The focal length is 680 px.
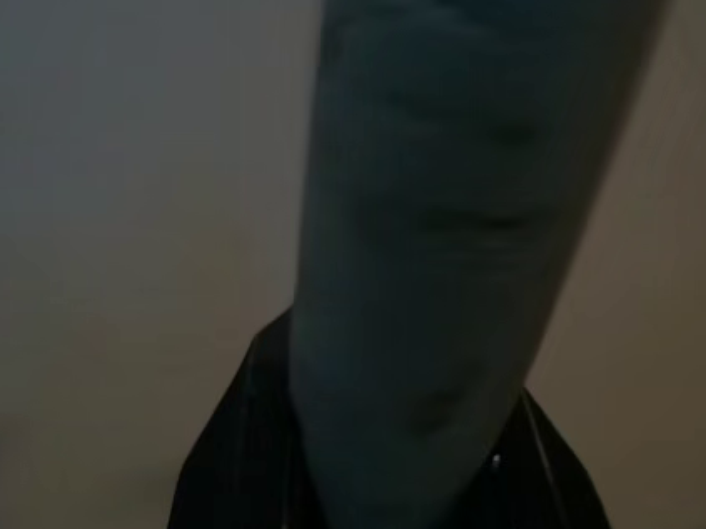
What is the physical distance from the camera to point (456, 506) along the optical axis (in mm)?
73

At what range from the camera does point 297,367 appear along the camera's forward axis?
0.065 m

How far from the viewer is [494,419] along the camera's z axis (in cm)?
6.8

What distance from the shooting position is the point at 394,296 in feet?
0.185

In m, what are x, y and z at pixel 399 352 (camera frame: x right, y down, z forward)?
(0.004, 0.008, 0.059)

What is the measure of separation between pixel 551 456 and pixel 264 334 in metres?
0.034

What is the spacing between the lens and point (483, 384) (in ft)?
0.205

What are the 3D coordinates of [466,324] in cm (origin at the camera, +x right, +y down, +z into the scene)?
(1.0, 0.5, 5.8)

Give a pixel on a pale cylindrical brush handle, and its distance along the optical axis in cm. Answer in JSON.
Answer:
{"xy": [454, 289], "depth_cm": 5.6}

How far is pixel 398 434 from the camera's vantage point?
6.5cm

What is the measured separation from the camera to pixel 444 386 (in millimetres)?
61

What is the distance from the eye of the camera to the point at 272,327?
79 mm

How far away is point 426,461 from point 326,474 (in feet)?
0.034
